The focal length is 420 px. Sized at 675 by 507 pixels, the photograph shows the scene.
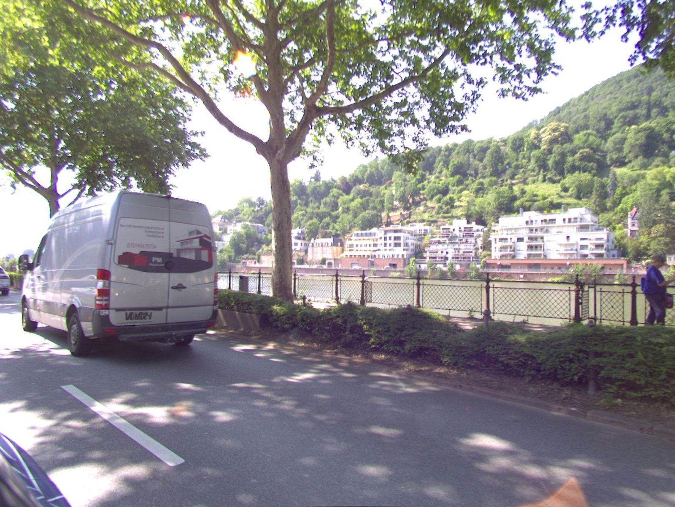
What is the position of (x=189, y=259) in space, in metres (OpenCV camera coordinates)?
(-2.19, 0.08, 6.34)

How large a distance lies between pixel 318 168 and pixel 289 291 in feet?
31.0

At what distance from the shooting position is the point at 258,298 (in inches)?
384

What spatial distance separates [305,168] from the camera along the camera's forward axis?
1993 centimetres

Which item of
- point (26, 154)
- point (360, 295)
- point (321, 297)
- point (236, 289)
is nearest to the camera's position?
point (236, 289)

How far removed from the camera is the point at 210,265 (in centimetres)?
656

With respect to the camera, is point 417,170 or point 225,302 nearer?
point 225,302

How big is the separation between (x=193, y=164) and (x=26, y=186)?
10.7 metres

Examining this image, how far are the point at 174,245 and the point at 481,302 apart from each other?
340 inches

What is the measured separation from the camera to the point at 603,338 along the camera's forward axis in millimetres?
8764

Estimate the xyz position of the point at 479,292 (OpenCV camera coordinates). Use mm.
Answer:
(4019, 1057, 11775)

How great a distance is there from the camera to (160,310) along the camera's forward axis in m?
6.00

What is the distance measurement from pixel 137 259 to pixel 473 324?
8439mm

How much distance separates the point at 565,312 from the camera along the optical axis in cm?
1015

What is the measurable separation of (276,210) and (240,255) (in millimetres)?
5297

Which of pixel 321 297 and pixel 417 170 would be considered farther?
pixel 417 170

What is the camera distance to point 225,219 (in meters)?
6.89

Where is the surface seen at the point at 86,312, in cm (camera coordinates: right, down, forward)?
(-389, 88, 671)

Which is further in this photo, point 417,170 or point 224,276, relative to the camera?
point 417,170

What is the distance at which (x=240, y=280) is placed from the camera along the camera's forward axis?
279 inches

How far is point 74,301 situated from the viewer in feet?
22.2

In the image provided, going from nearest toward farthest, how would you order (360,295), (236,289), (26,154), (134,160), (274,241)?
(236,289), (274,241), (360,295), (134,160), (26,154)

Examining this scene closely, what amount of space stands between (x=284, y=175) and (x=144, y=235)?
266 inches
